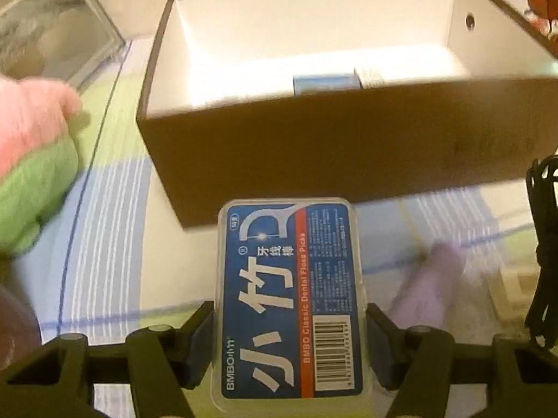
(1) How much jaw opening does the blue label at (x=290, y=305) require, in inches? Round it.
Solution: 2 in
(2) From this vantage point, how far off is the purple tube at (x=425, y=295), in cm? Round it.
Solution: 26 cm
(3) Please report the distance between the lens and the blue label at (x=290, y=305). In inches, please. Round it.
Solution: 5 in
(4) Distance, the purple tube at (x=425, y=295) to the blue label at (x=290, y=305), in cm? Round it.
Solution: 15 cm
